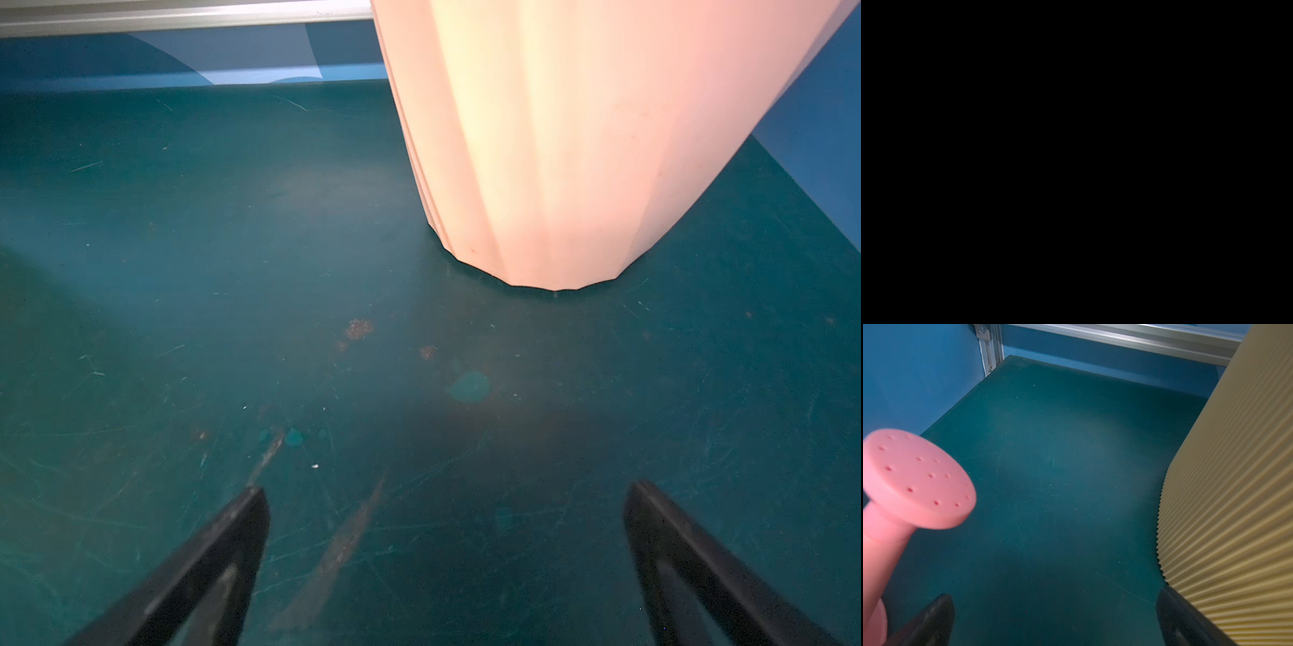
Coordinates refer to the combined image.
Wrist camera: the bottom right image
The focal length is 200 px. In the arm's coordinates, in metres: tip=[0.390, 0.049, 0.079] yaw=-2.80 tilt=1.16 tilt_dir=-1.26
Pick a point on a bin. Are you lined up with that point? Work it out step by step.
Bin: at (1266, 472)
Going straight down, the gripper lands at: (1042, 625)
Error right in the picture ≈ 0.098 m
Error up in the picture ≈ 0.043 m
Picture right, in the arm's axes = (cos(yaw), sin(yaw)) = (cos(-2.80), sin(-2.80)) = (-0.942, -0.335)
Picture up, in the arm's axes = (-sin(yaw), cos(yaw)) = (0.335, -0.942)
Move = error right × picture right + error up × picture up = 0.098 × (-0.942, -0.335) + 0.043 × (0.335, -0.942) = (-0.078, -0.073) m
Target = tip + move = (0.390, 0.049) + (-0.078, -0.073) = (0.312, -0.024) m
Length of the move = √((-0.078)² + (-0.073)²) = 0.107 m
Lined up (within 0.02 m)? 0.107 ≥ 0.02, so no
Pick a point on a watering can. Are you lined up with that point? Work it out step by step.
Watering can: at (914, 478)
Going straight down, the gripper lands at: (1042, 625)
Error right in the picture ≈ -0.051 m
Error up in the picture ≈ 0.027 m
Picture right, in the arm's axes = (cos(yaw), sin(yaw)) = (cos(-2.80), sin(-2.80)) = (-0.942, -0.335)
Picture up, in the arm's axes = (-sin(yaw), cos(yaw)) = (0.335, -0.942)
Move = error right × picture right + error up × picture up = -0.051 × (-0.942, -0.335) + 0.027 × (0.335, -0.942) = (0.057, -0.008) m
Target = tip + move = (0.390, 0.049) + (0.057, -0.008) = (0.447, 0.041) m
Length of the move = √(0.057² + (-0.008)²) = 0.058 m
Lined up (within 0.02 m)? 0.058 ≥ 0.02, so no
